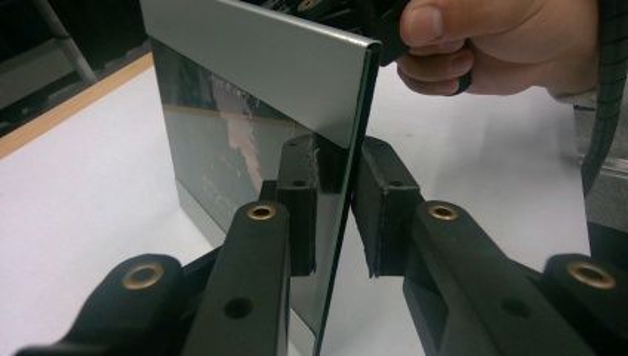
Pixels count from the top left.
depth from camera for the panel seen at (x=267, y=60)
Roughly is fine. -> about 10 cm
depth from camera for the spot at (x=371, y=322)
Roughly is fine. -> about 18 cm
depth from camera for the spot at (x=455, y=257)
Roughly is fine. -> about 6 cm
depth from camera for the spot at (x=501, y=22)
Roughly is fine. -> about 14 cm
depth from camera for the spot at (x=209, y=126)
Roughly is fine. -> about 17 cm
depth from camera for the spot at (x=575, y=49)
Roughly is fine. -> about 17 cm
